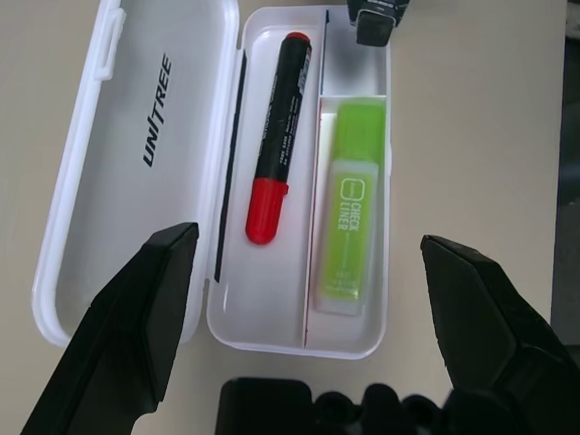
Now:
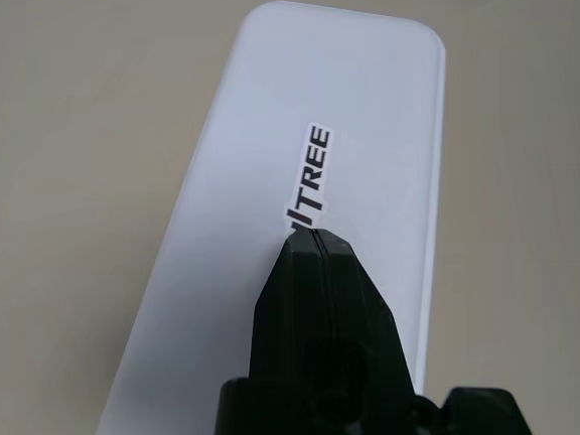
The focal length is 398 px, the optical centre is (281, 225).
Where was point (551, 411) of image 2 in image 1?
[491, 242]
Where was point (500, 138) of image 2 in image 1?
[441, 61]
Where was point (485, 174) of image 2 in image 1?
[432, 92]
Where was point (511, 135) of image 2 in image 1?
[449, 57]
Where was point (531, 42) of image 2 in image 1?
out of view
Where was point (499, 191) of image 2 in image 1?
[444, 102]
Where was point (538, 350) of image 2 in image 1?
[480, 206]
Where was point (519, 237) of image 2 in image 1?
[461, 132]
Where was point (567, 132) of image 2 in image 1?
[493, 43]
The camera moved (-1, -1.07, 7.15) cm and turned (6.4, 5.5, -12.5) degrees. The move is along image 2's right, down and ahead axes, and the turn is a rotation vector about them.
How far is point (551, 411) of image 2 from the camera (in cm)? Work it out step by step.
In image 1: (491, 242)
Lens distortion: small
Corrected for the turn = (491, 242) rotated by (-6.4, -5.5, 12.5) degrees = (435, 325)
Disparity in x = 435 - 551 = -116 px
Pixels from centre = 435 - 281 = 154 px
Depth = (focal length × move right - pixels from centre × move ahead) / disparity = (398 × (-1) - 154 × 7.15) / (-116) = (-398 - 1101.1) / (-116) = -1499.1 / (-116) = 12.9 cm
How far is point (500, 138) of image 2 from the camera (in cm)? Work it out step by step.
In image 1: (441, 61)
Lens distortion: small
Corrected for the turn = (441, 61) rotated by (-6.4, -5.5, 12.5) degrees = (418, 147)
Disparity in x = 418 - 500 = -82 px
Pixels from centre = 418 - 281 = 137 px
Depth = (focal length × move right - pixels from centre × move ahead) / disparity = (398 × (-1) - 137 × 7.15) / (-82) = (-398 - 979.55) / (-82) = -1377.55 / (-82) = 16.8 cm
